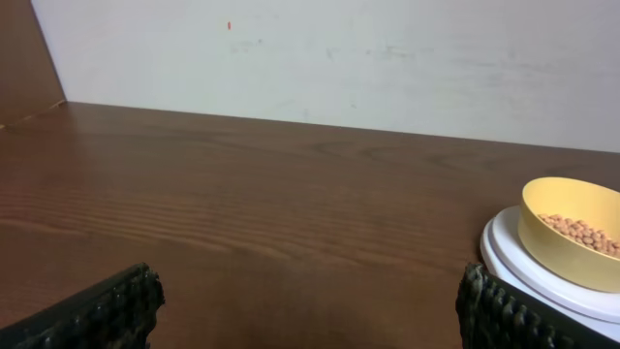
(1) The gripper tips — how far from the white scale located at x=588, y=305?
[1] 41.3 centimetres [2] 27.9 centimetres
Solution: 2
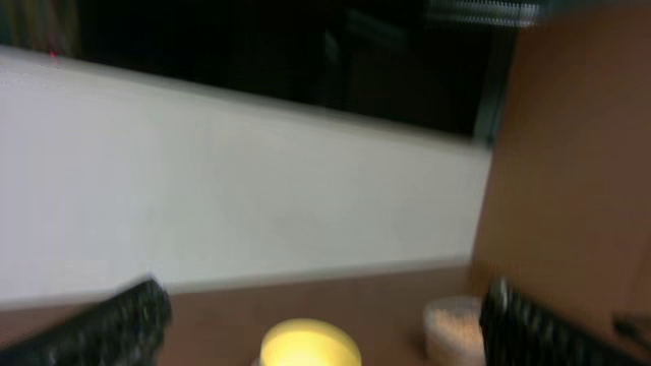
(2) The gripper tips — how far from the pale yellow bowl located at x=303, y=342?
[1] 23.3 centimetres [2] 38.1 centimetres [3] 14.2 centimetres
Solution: 2
